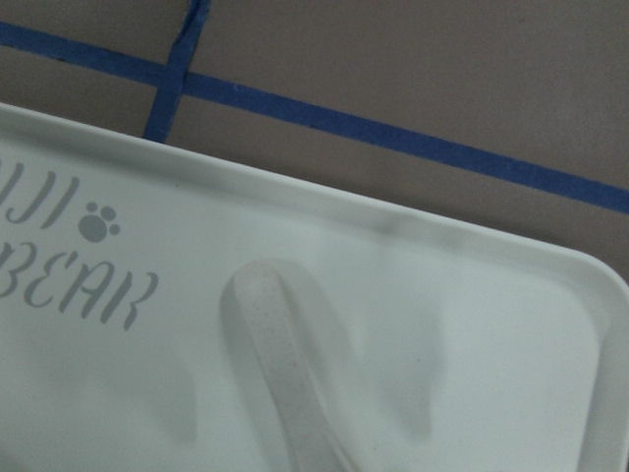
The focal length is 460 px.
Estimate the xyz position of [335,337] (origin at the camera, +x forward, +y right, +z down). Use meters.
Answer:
(0.178, 0.008, 0.039)

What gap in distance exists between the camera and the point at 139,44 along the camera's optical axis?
191mm

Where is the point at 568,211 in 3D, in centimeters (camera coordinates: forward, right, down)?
(18.6, 10.3, -1.1)

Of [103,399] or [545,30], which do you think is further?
[545,30]

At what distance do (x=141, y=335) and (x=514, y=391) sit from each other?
146 millimetres

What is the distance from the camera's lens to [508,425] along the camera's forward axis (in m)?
0.17

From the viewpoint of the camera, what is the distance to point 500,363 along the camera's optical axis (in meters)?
0.18

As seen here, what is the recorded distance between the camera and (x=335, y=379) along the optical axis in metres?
0.18

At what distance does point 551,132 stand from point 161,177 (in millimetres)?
161

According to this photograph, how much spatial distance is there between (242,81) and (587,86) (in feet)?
0.48

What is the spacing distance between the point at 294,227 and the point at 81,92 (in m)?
0.10

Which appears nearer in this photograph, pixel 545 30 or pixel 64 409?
pixel 64 409

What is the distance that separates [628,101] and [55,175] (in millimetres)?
238

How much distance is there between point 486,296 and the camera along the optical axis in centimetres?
18.1

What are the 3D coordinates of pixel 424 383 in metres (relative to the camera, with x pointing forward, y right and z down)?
(0.177, 0.042, 0.056)

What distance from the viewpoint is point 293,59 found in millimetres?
191

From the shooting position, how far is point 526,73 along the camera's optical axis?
0.19m

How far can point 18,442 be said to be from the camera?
172 mm

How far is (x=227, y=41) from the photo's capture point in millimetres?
192

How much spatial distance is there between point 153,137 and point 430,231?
0.12 meters
